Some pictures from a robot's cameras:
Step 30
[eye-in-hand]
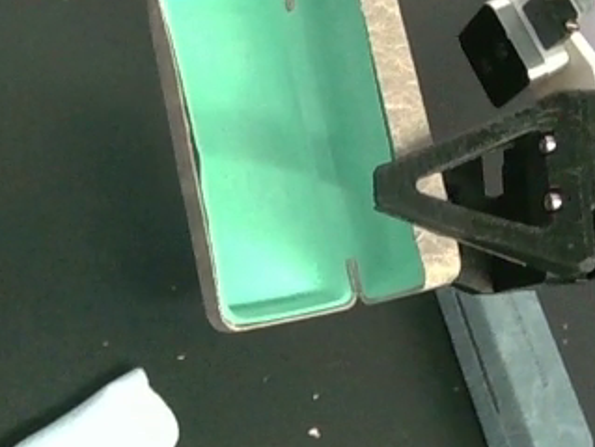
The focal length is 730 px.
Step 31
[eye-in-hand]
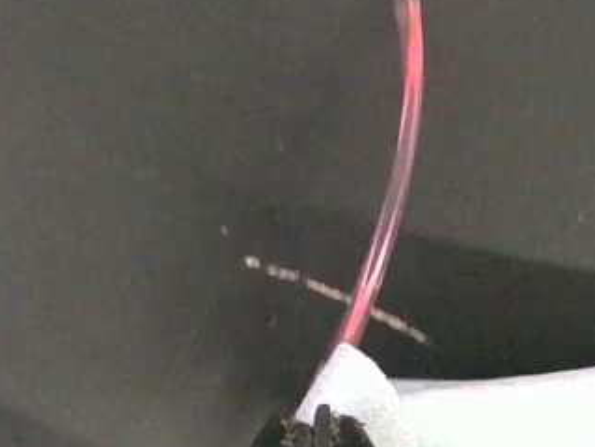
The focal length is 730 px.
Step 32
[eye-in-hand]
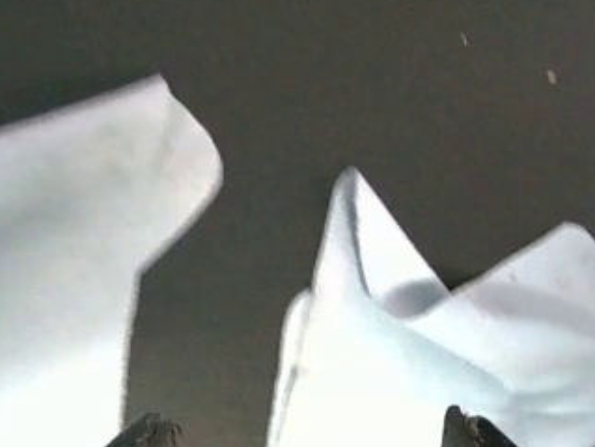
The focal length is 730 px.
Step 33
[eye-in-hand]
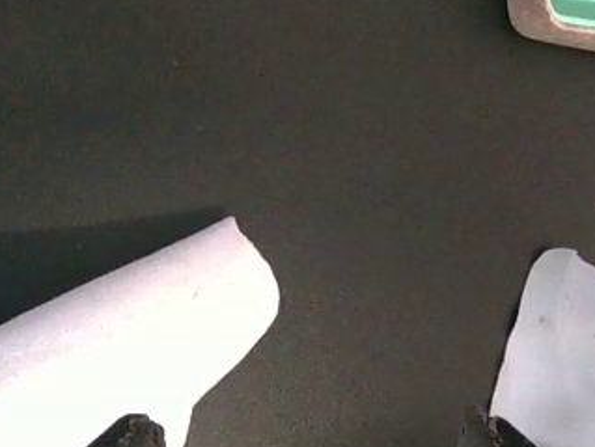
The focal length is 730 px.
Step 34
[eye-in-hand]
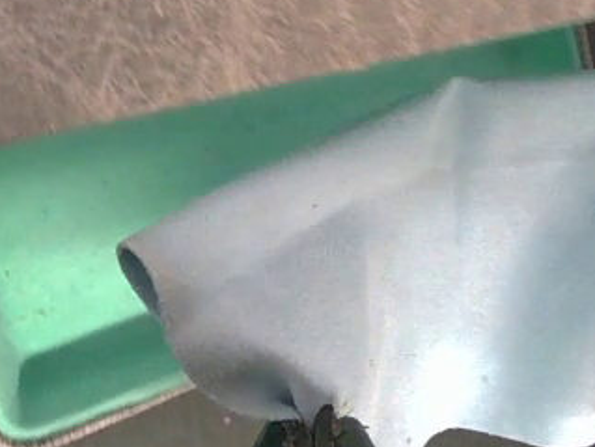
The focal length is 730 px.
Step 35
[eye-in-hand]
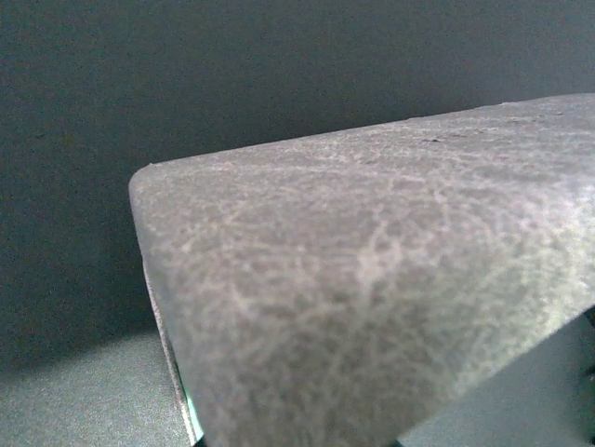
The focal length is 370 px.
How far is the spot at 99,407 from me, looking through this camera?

About 9.8 centimetres from the camera.

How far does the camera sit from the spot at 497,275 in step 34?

13.0 centimetres.

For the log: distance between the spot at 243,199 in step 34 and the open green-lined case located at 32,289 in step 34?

7.4 centimetres or so.

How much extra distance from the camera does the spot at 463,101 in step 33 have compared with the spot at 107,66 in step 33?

Roughly 4.7 centimetres farther from the camera.

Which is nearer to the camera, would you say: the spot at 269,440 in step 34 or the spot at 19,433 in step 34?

It looks like the spot at 269,440 in step 34 is nearer.

